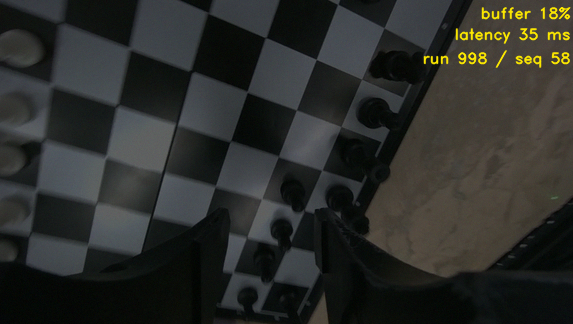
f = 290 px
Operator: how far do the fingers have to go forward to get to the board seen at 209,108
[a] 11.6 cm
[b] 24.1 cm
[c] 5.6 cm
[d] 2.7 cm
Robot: [c] 5.6 cm
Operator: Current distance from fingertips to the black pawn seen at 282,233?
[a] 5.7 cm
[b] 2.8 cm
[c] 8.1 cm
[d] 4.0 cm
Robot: [a] 5.7 cm
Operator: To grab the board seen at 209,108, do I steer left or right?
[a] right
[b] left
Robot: [b] left
